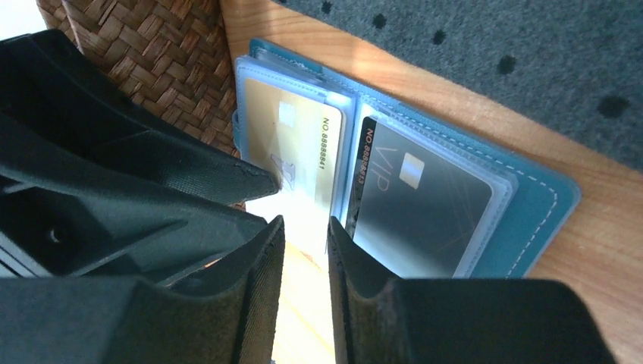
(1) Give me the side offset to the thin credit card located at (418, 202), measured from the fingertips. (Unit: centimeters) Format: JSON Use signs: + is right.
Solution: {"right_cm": 4.1}
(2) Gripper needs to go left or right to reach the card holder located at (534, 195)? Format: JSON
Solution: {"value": "right"}
